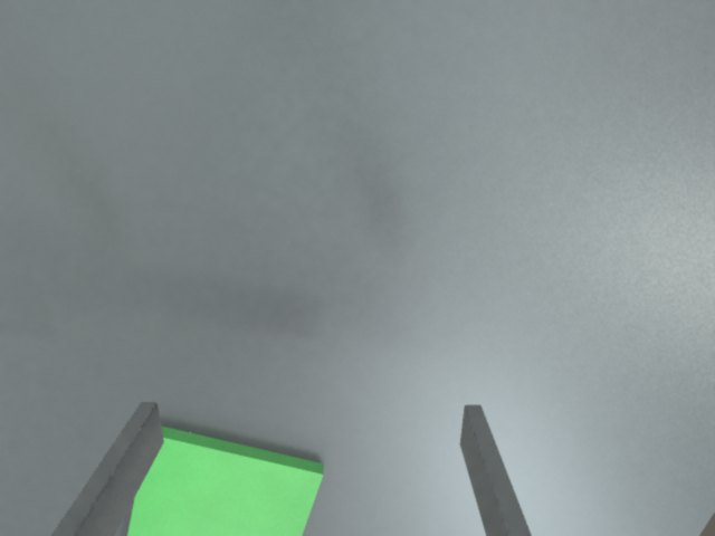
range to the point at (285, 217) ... 0.139 m
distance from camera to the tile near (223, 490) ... 0.166 m
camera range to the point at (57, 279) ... 0.144 m
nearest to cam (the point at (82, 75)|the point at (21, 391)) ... The point at (82, 75)
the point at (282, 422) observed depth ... 0.163 m
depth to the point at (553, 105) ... 0.130 m
